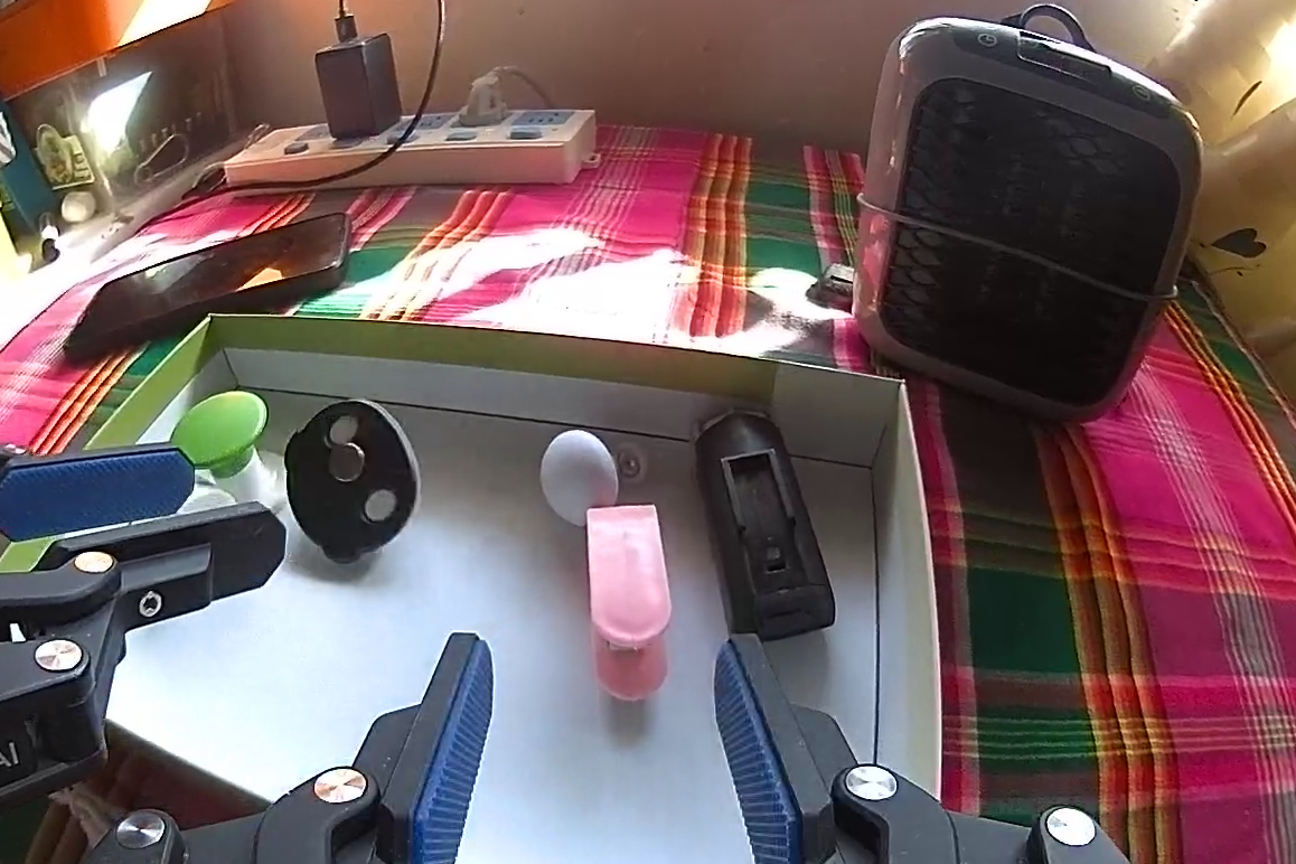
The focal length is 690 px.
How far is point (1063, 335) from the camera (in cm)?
18.8
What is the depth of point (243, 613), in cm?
17.5
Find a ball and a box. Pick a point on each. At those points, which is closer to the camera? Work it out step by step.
Ball: pixel (580, 479), depth: about 18.1 cm
Box: pixel (604, 803), depth: about 14.0 cm
Compare the depths: 14.0 < 18.1
Closer: box
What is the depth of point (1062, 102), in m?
0.147
